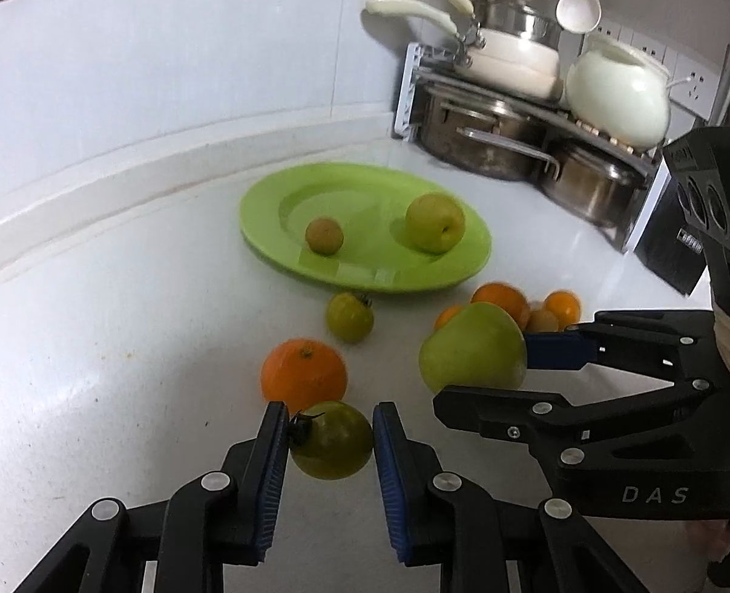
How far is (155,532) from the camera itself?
5.8 centimetres

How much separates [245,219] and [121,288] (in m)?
0.110

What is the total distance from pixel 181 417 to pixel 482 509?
15.4 cm

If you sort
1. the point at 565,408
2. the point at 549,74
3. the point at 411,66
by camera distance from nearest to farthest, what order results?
the point at 565,408 → the point at 549,74 → the point at 411,66

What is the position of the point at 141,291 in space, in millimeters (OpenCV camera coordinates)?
(-156, -5, 227)

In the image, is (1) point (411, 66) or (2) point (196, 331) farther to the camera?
(1) point (411, 66)

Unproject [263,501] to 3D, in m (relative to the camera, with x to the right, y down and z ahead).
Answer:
(-0.022, 0.045, 0.071)

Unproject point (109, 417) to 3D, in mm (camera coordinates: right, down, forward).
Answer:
(-132, 62, 153)

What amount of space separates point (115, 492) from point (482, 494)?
15.6 cm

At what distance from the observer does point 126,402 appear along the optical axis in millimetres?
162

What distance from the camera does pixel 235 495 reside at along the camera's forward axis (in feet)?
0.231

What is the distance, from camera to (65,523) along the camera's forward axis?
0.103 meters

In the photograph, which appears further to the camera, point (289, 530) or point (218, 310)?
point (218, 310)

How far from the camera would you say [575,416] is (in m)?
0.098

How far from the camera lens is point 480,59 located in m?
0.426

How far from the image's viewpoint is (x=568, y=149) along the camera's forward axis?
44.1 cm

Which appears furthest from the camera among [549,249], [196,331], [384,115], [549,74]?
[384,115]

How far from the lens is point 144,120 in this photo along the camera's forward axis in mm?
289

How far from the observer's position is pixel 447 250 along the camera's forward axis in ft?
0.971

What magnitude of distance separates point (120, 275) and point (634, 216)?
1.863 ft

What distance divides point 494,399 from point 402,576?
0.278ft

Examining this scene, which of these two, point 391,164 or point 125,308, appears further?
point 391,164

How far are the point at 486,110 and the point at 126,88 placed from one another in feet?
1.388
